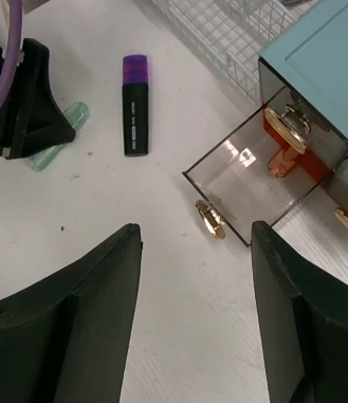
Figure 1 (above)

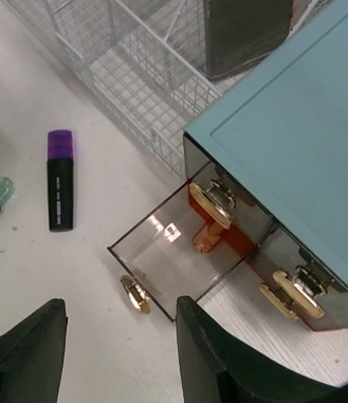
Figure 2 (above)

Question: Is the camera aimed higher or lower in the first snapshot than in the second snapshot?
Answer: lower

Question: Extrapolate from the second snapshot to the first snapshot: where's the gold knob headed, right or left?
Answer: right

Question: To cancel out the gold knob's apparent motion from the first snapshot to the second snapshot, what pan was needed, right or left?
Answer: left

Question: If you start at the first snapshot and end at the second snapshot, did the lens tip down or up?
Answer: up

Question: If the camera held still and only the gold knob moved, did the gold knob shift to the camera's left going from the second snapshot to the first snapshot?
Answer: no

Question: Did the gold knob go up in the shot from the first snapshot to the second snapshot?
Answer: no

